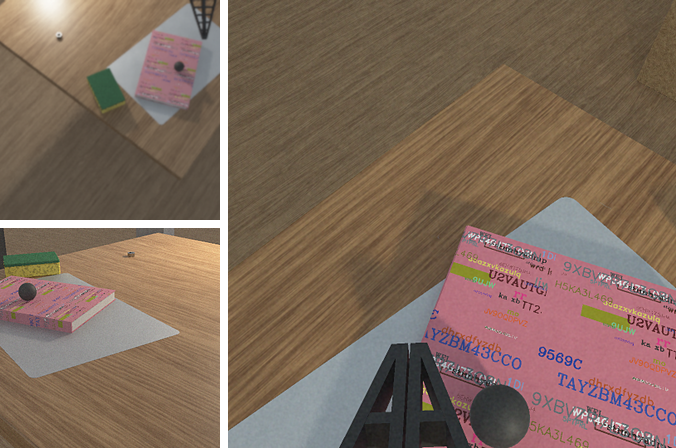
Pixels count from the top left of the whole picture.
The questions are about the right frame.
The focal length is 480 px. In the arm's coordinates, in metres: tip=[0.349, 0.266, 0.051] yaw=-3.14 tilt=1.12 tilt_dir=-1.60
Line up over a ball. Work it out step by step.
Ball: pixel (499, 415)
Spot straight below the gripper: (414, 440)
Offset right in the image ≈ 0.040 m
Offset up in the image ≈ 0.005 m
Image right, in the arm's axes = (cos(yaw), sin(yaw)) = (cos(-3.14), sin(-3.14)) = (-1.000, -0.002)
Image up, in the arm's axes = (-sin(yaw), cos(yaw)) = (0.002, -1.000)
Move = offset right * image right + offset up * image up = 0.040 * (-1.000, -0.002) + 0.005 * (0.002, -1.000) = (-0.040, -0.005) m
Goal = tip + move = (0.349, 0.266) + (-0.040, -0.005) = (0.309, 0.261) m
Length of the move = sqrt((-0.040)^2 + (-0.005)^2) = 0.040 m
Lined up before the move (within 0.02 m)? 0.040 >= 0.02, so no
